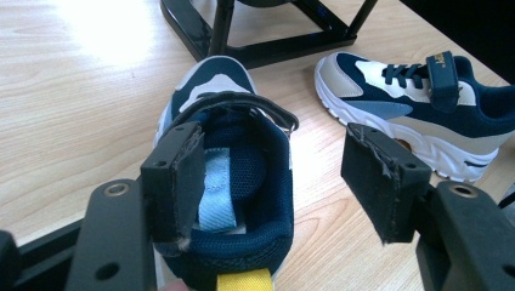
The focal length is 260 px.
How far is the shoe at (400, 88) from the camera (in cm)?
26.7
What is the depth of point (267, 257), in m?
0.099
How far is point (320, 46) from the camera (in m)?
0.369
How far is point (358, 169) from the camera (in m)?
0.095
